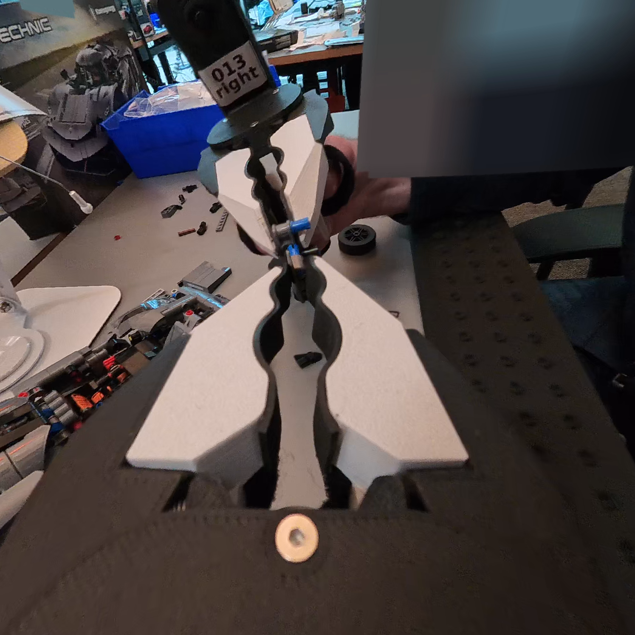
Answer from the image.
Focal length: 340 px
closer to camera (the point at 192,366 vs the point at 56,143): the point at 192,366
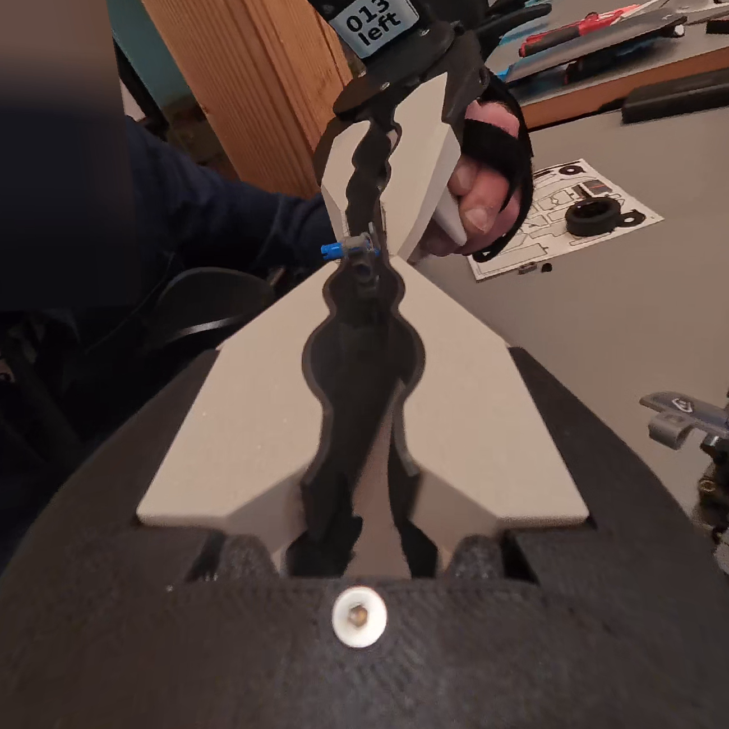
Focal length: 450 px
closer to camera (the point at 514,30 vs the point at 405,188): the point at 405,188
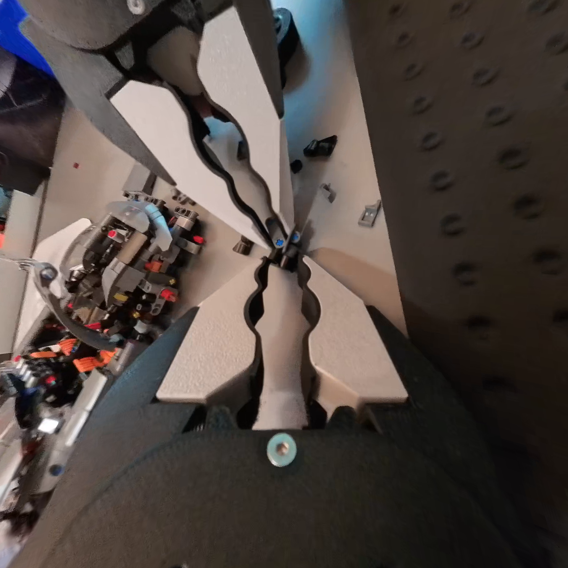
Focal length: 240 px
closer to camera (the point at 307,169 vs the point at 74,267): the point at 307,169
